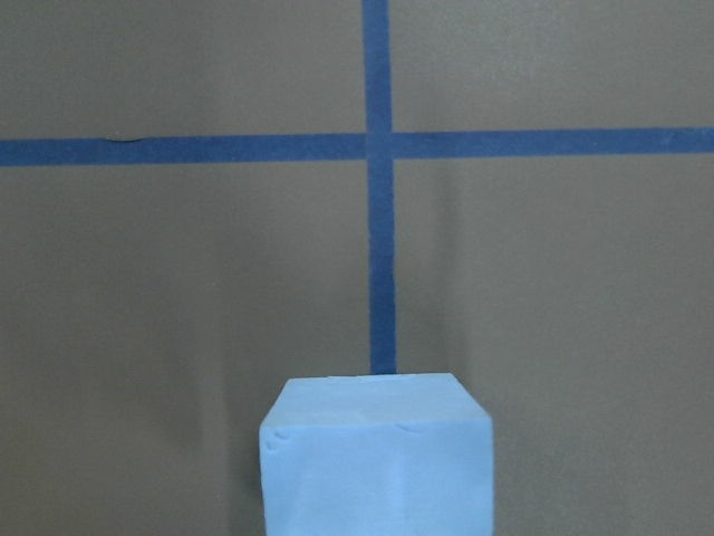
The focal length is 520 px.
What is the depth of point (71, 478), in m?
0.192
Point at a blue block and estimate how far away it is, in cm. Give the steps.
Pixel: (368, 455)
Edge pixels: (260, 455), (492, 455)
Size in pixels = 492 - 260 = 232 px
True size ≈ 6.0 cm
Distance from the camera = focal length * true size / size in pixels = 520 * 6.0 / 232 = 13.4 cm
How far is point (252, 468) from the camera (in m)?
0.193
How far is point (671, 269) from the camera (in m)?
0.194
